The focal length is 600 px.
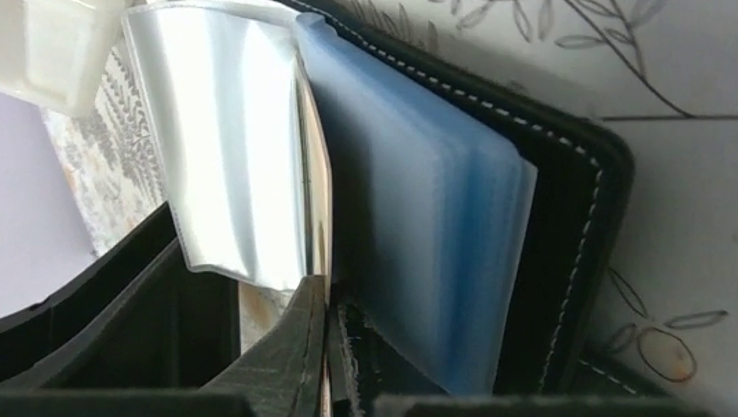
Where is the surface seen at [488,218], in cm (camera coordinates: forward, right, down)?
(10.4, 2.0, 0.2)

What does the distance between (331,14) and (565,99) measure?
60 millimetres

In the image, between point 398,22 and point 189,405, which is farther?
point 398,22

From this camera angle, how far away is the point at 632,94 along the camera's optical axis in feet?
0.272

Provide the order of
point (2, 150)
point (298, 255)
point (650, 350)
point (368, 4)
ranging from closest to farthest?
point (650, 350) < point (368, 4) < point (298, 255) < point (2, 150)

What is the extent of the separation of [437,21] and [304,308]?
5.9 centimetres

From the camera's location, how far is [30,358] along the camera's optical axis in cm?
22.3

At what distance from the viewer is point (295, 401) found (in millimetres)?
73

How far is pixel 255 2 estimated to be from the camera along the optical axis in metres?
0.149

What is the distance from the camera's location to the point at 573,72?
3.50 inches

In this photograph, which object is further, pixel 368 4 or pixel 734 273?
pixel 368 4

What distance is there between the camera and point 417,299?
0.124 meters

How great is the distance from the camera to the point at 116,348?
19.1cm

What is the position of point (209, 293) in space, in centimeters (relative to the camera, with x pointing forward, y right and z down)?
(21.6, -5.9, 3.1)

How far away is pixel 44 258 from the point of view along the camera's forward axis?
0.708 metres

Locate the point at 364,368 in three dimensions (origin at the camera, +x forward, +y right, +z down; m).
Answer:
(0.087, -0.001, 0.023)

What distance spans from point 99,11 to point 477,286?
0.134 meters

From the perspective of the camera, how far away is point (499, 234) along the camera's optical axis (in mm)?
105

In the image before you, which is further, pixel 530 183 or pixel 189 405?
pixel 530 183

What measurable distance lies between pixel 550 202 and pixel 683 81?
28 millimetres

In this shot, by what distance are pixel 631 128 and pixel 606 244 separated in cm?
1.8

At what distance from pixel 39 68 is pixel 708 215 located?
0.766 feet

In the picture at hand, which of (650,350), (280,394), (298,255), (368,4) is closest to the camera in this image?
(280,394)
